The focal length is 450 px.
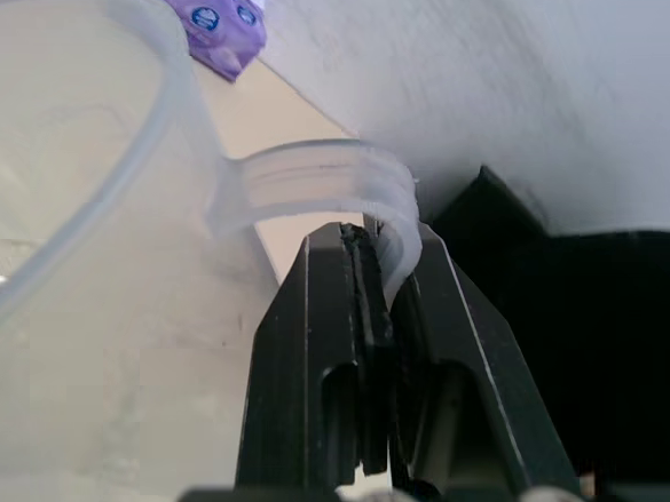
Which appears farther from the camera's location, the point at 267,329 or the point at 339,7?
the point at 339,7

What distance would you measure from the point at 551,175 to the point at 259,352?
86.5cm

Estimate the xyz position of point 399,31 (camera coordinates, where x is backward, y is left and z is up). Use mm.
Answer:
(-592, -84, 289)

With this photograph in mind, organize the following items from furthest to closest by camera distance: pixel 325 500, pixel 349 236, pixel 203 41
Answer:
pixel 203 41 → pixel 349 236 → pixel 325 500

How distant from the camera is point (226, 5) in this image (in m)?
0.439

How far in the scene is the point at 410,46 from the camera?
61.0 cm

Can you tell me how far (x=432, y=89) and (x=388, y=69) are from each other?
77mm

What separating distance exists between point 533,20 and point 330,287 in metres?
0.668

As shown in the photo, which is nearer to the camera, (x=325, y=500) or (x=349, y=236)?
(x=325, y=500)

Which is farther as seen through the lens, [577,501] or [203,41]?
[203,41]

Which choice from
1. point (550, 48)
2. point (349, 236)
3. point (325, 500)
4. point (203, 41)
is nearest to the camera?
point (325, 500)

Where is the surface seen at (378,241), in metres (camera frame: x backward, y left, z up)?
(-0.072, -0.007, 0.001)

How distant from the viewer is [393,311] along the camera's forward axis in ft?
0.220

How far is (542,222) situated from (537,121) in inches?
9.88

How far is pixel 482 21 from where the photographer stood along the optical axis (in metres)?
0.592

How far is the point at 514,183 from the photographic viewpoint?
82.5 cm

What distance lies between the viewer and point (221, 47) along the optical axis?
0.464 metres

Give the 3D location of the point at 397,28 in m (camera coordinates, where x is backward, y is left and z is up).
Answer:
(-0.590, -0.082, 0.292)

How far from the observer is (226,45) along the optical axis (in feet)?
1.523

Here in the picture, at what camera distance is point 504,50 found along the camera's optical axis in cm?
62.7

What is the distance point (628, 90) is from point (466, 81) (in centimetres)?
25.0

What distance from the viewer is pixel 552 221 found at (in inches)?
35.58

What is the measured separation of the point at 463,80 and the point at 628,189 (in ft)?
1.416
